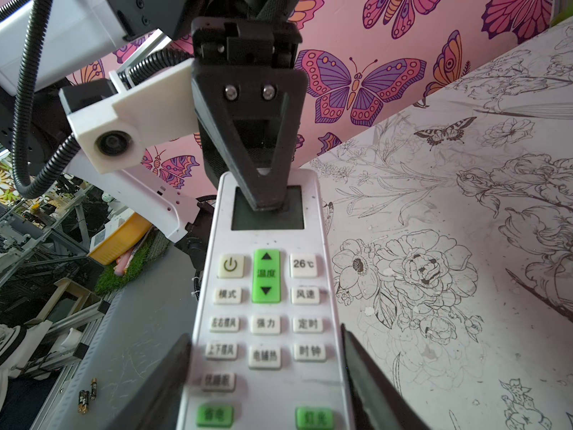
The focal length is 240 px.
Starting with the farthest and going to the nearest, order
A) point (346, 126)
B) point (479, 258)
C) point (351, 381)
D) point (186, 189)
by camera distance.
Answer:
point (186, 189), point (346, 126), point (479, 258), point (351, 381)

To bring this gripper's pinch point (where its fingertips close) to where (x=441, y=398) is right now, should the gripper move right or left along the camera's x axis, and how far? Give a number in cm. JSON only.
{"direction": "right", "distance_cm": 15.3}

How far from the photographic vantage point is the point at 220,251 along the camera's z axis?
0.106 m

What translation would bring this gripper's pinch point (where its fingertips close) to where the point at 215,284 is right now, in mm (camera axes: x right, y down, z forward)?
(-20, -22, 3)

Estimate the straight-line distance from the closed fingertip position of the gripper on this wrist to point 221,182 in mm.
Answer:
77

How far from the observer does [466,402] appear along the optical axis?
235 mm

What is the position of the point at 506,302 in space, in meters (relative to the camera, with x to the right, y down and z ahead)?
(0.218, 0.082, 0.266)

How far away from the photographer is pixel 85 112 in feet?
0.411

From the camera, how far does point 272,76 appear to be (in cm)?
13.5

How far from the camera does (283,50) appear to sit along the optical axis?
0.143 m

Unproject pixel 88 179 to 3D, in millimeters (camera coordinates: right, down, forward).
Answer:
(-282, -47, 318)

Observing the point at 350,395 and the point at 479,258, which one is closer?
the point at 350,395

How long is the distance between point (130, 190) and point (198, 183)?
398 mm

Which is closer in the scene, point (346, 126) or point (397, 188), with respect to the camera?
point (397, 188)

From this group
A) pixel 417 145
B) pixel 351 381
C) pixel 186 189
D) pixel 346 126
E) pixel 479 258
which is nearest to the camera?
pixel 351 381

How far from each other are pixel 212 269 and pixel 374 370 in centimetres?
6.7

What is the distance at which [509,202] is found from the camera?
1.072 ft

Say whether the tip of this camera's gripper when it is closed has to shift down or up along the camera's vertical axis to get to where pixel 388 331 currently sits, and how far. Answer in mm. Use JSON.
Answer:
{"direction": "down", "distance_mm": 79}

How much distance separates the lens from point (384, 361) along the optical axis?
28.3 cm

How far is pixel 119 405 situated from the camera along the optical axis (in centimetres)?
41.7

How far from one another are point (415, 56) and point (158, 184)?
1.974 ft

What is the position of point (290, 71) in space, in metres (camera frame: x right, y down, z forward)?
(0.002, -0.078, 0.139)

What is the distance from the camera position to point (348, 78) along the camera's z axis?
0.579 metres

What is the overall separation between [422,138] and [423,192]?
5.15 inches

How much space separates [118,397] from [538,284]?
638 mm

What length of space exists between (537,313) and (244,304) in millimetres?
299
